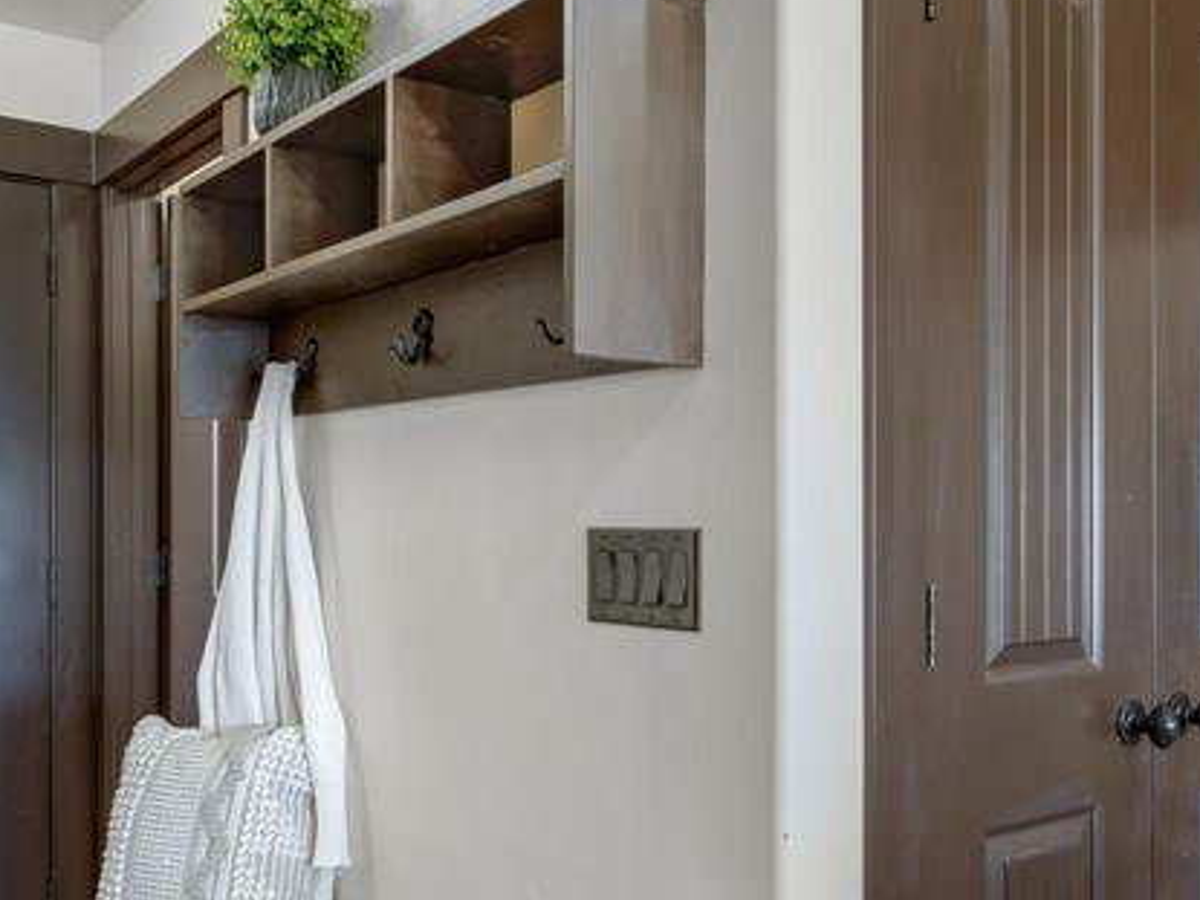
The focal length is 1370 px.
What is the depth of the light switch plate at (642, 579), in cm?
165.0
